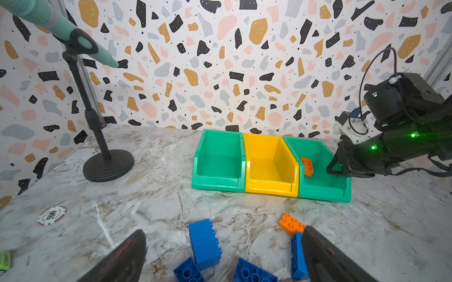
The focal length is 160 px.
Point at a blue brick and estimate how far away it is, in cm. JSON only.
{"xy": [206, 250], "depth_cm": 25.3}
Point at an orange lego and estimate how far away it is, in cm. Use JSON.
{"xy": [289, 223], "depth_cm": 32.0}
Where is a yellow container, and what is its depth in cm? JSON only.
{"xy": [272, 173], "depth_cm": 45.5}
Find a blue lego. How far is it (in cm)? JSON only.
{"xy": [187, 273], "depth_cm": 23.7}
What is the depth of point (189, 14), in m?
0.479
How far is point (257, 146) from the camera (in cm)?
49.1
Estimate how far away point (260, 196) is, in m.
0.387
